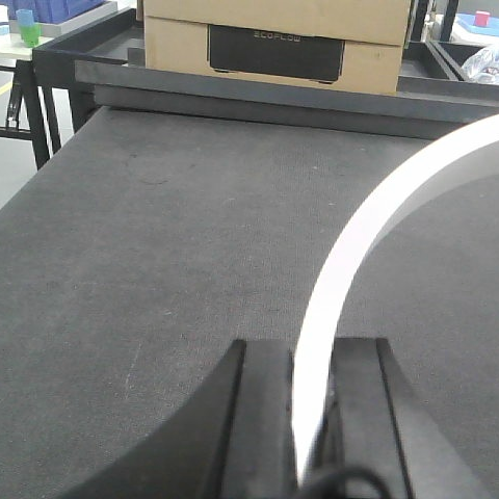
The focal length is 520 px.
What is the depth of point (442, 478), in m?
0.071
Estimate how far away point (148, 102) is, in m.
0.965
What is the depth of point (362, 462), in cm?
7.4
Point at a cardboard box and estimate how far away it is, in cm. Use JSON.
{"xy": [322, 44], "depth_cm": 92.9}
